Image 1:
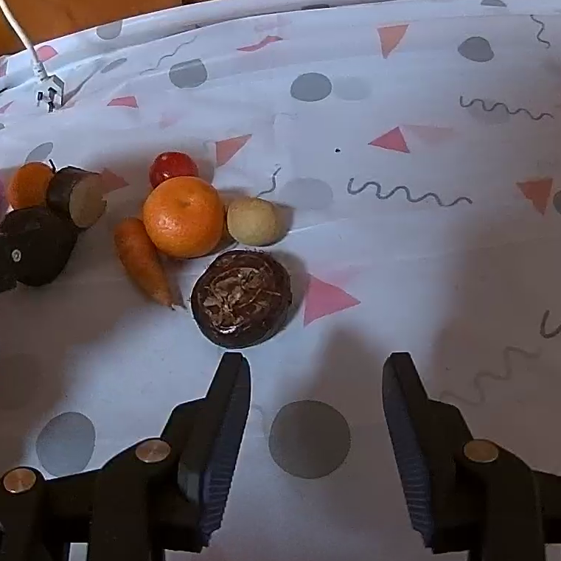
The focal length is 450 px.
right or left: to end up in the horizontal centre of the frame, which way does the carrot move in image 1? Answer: right
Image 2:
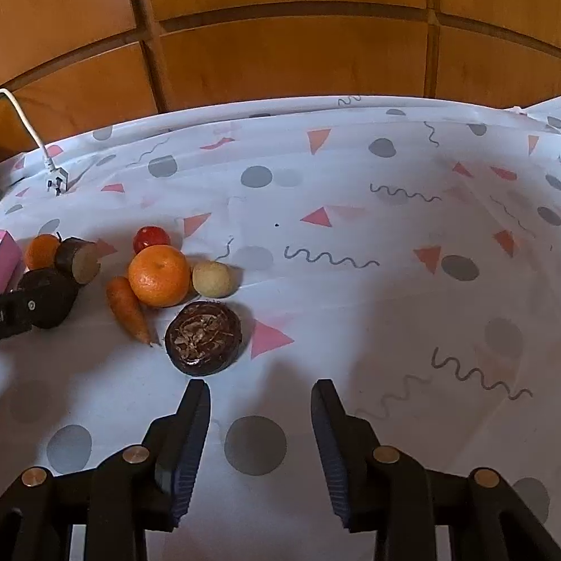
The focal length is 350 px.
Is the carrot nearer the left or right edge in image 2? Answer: left
